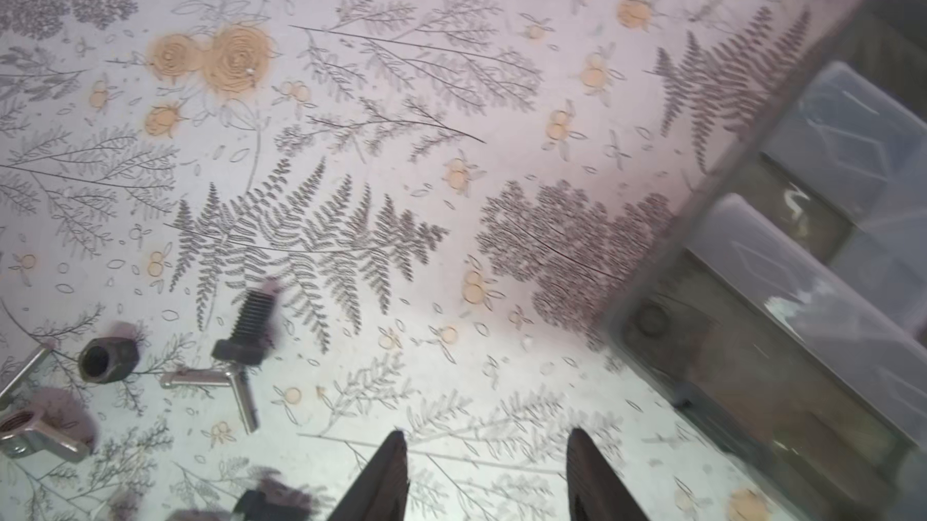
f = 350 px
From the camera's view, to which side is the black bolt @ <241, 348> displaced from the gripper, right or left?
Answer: Left.
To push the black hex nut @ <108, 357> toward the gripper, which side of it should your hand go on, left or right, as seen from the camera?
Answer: Left.
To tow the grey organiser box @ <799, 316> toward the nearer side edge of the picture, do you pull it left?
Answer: No.
